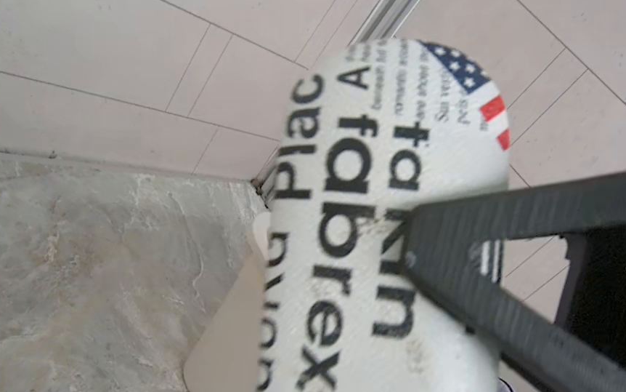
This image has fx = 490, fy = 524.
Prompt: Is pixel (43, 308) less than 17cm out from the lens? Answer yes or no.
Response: No.

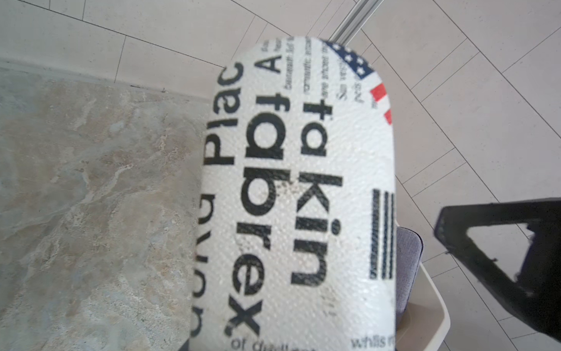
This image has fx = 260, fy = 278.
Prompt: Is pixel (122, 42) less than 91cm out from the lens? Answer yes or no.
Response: Yes.

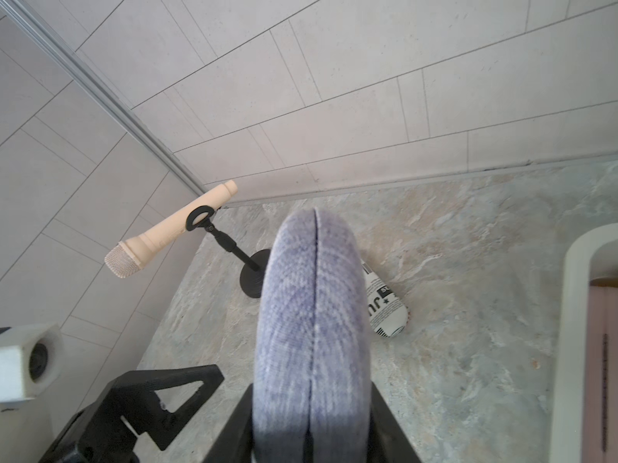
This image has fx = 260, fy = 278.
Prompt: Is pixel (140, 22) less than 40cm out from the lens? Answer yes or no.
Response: No.

